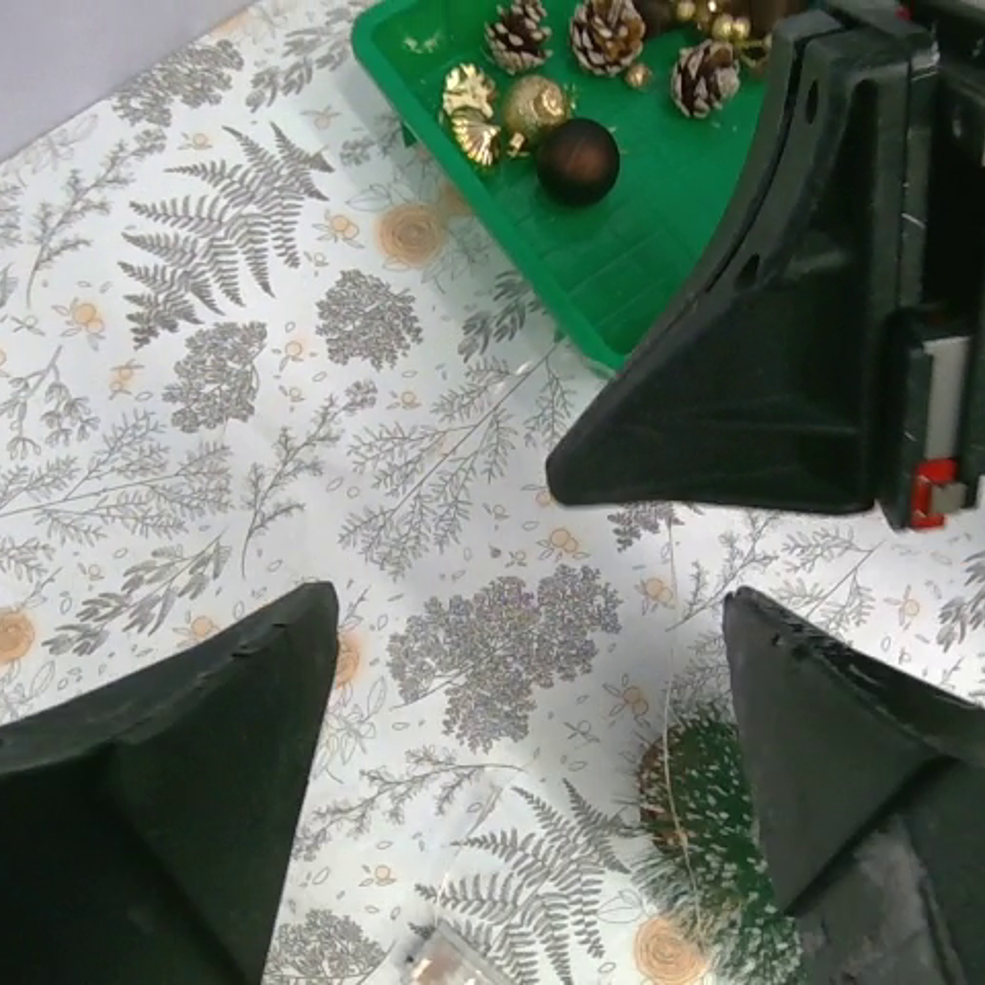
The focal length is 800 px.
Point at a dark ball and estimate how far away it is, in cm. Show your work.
Pixel: (577, 154)
Edge pixels: (548, 193), (609, 132)
Size in pixels = sqrt((609 - 548)^2 + (193 - 132)^2) = 86 px
Real size ≈ 4.7 cm
Distance = focal length * real size / size in pixels = 800 * 4.7 / 86 = 43.7 cm
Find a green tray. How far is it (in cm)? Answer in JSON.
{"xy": [604, 265], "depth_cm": 47.7}
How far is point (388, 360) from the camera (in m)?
0.464
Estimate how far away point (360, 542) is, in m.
0.448
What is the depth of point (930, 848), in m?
0.071
